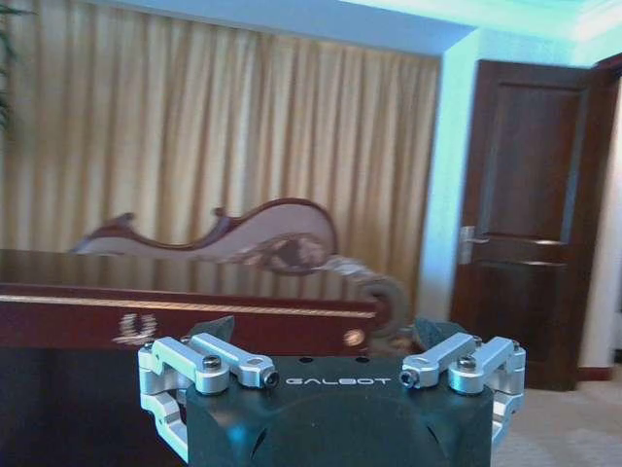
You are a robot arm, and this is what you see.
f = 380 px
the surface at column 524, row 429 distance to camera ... 1.93m
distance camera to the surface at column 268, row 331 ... 0.96m
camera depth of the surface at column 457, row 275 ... 2.41m
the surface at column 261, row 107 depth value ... 3.03m
